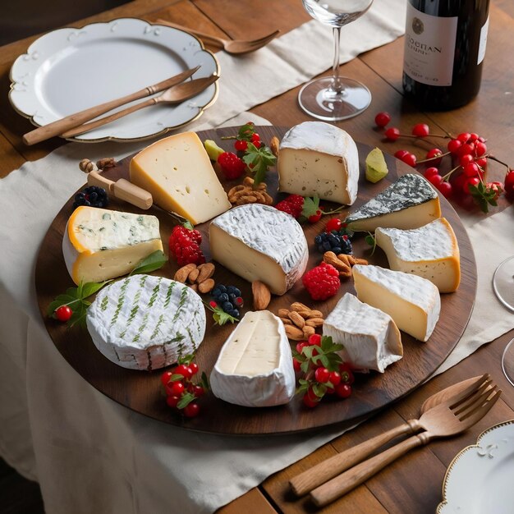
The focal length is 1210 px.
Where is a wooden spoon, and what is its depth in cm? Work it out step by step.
Location: (373, 444)
Edge pixels: (294, 490), (486, 375)
Apparent size = √((486 − 294)² + (490 − 375)²) = 224 px
True size ≈ 18.4 cm
Depth = focal length × true size ÷ apparent size = 1210 × 18.4 ÷ 224 = 99.4 cm
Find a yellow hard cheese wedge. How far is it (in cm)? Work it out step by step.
Location: (181, 177)
Edge pixels: (145, 148), (223, 212)
Apparent size = √((223 − 145)² + (212 − 148)²) = 101 px
True size ≈ 10.5 cm
Depth = focal length × true size ÷ apparent size = 1210 × 10.5 ÷ 101 = 125.8 cm
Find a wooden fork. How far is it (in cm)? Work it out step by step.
Location: (432, 426)
Edge pixels: (314, 502), (499, 390)
Apparent size = √((499 − 314)² + (502 − 390)²) = 216 px
True size ≈ 18.3 cm
Depth = focal length × true size ÷ apparent size = 1210 × 18.3 ÷ 216 = 102.5 cm
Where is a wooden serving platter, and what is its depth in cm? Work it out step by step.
Location: (206, 356)
Edge pixels: (45, 323), (465, 323)
Apparent size = 465 − 45 = 420 px
True size ≈ 37.5 cm
Depth = focal length × true size ÷ apparent size = 1210 × 37.5 ÷ 420 = 108.0 cm
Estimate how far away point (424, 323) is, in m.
1.071
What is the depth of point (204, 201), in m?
1.250
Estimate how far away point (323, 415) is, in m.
1.031
